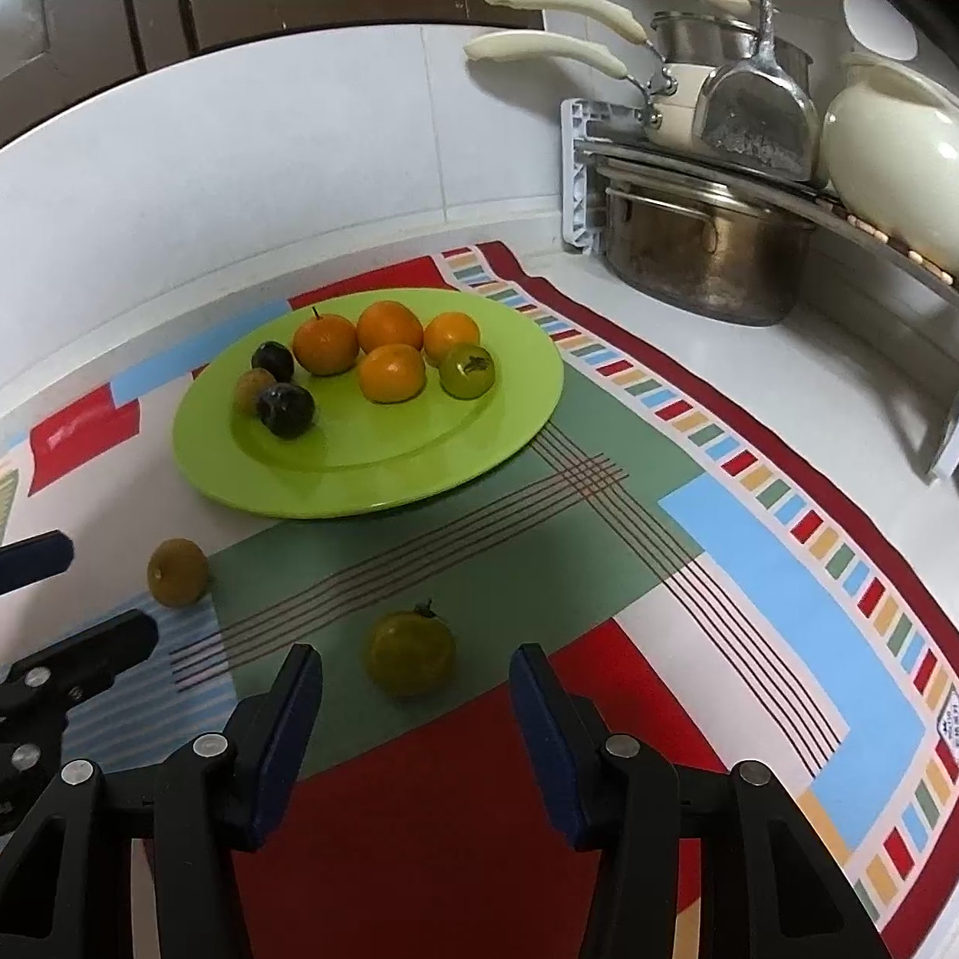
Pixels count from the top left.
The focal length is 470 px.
Measure the width of the smooth green-yellow fruit from the image. 0.030 meters
What depth does the camera see the smooth green-yellow fruit at? 0.138 meters
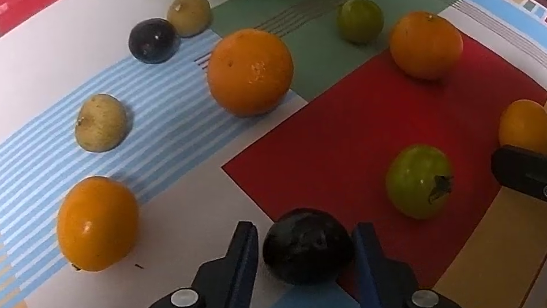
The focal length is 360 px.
Measure the width of the dark plum from the image. 0.028 meters
What depth does the camera see the dark plum at? 0.111 meters
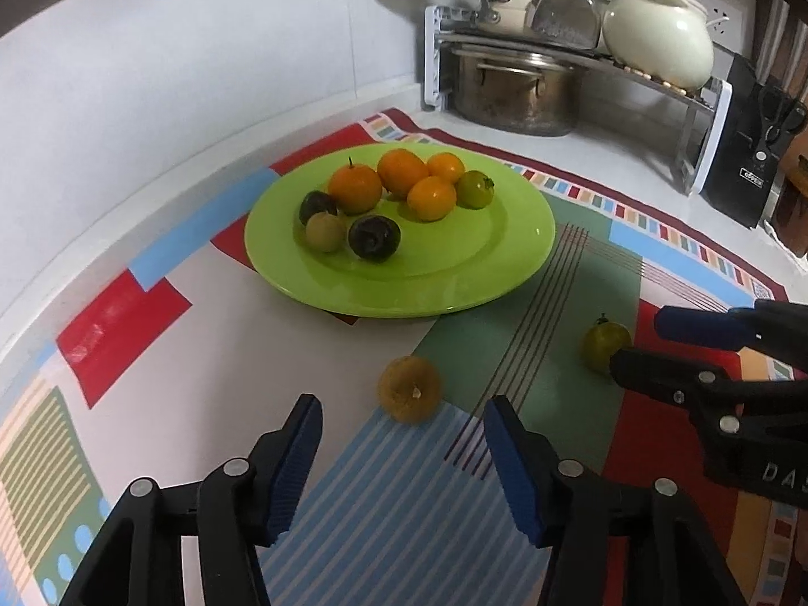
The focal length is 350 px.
Measure the width of the rough yellow-brown fruit from the image. 0.029 meters
What depth does the camera see the patterned mat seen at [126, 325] at? 0.186 meters
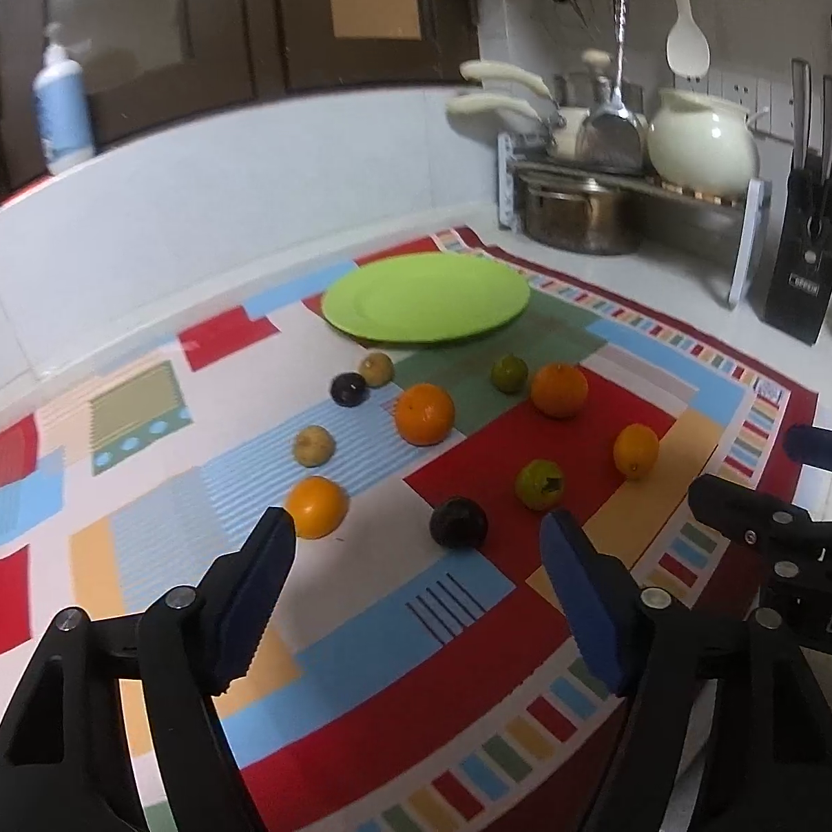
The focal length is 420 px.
Measure the width of the green fruit from the image. 0.029 meters
What depth does the camera see the patchwork mat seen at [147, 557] at? 0.223 meters
